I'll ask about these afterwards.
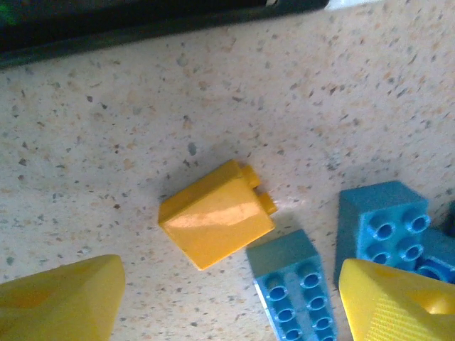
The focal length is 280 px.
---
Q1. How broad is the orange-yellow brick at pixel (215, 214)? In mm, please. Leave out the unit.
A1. 39

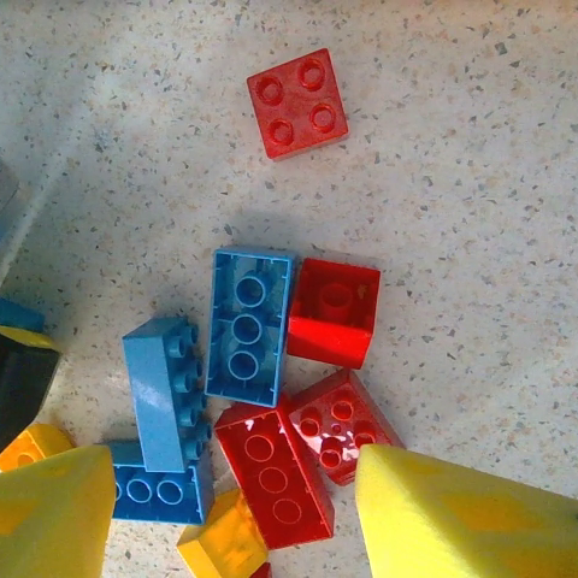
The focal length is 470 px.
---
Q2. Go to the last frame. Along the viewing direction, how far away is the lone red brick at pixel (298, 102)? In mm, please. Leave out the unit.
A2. 176

